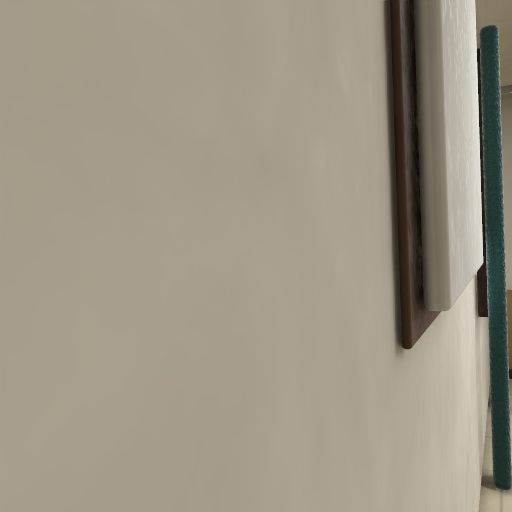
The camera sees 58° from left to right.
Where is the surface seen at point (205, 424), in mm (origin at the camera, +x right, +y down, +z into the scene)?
(-27, 89, 242)

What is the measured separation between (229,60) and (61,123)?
0.452 ft

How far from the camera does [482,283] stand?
2.507 meters

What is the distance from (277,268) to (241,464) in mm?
129

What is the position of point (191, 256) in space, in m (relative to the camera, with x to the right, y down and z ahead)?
(-0.033, 0.000, 0.235)

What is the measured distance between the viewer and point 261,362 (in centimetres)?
29.9

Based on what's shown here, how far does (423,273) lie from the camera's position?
706 mm

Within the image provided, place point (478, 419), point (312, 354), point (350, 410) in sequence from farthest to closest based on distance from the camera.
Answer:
point (478, 419) → point (350, 410) → point (312, 354)

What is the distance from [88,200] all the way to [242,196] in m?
0.121

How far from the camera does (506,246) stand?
4.331m

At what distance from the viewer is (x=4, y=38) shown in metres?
0.149

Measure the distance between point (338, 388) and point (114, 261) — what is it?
0.307 metres

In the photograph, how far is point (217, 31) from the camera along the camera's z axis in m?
0.262

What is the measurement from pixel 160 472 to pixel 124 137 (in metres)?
0.151

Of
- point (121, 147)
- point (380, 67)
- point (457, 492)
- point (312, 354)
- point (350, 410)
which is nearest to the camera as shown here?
point (121, 147)

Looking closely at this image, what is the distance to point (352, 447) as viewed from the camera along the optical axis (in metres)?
0.468

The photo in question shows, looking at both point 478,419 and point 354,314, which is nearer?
point 354,314

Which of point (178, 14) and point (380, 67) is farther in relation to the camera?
point (380, 67)

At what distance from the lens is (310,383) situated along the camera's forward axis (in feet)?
1.222

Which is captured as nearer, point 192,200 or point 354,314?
point 192,200

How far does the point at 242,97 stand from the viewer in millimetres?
286

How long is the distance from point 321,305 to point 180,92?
0.759ft

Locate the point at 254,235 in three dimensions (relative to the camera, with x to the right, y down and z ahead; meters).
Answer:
(-0.001, -0.013, 0.295)
